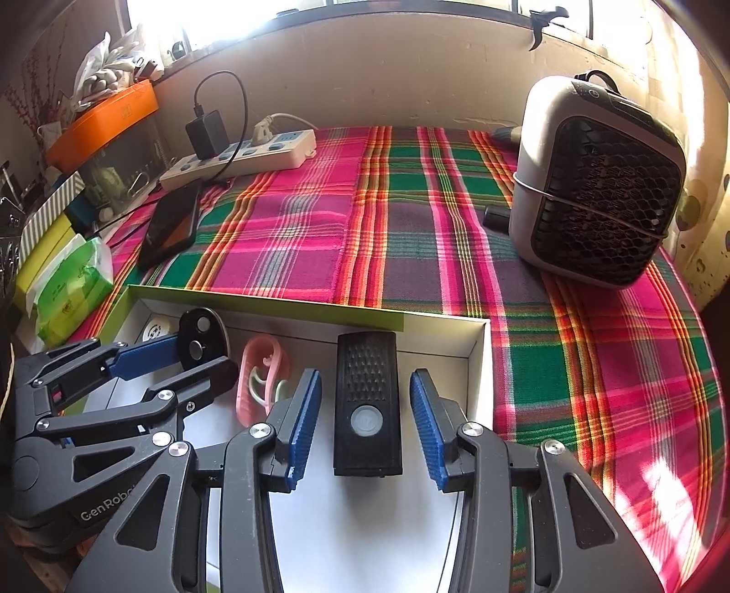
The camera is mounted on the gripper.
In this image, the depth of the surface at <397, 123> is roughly 38.5 centimetres.
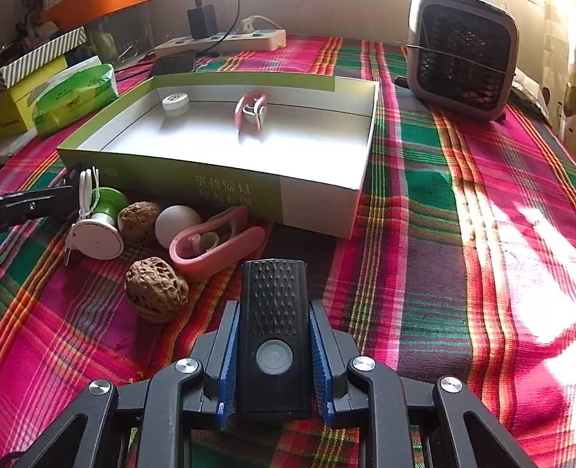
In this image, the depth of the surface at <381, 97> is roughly 27.7 centimetres.
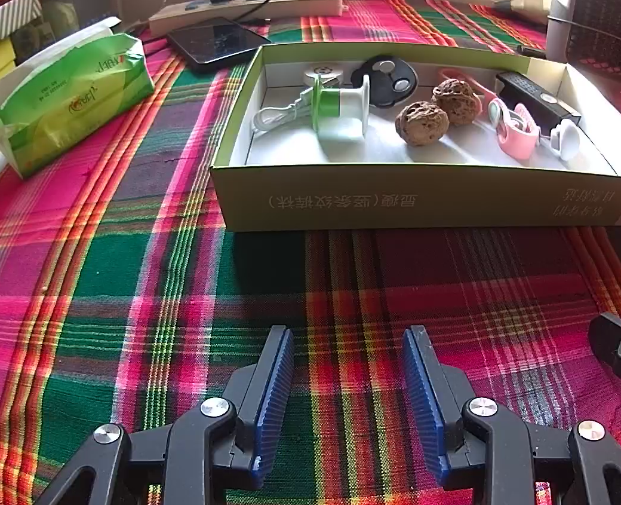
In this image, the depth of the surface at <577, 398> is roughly 10.3 centimetres.
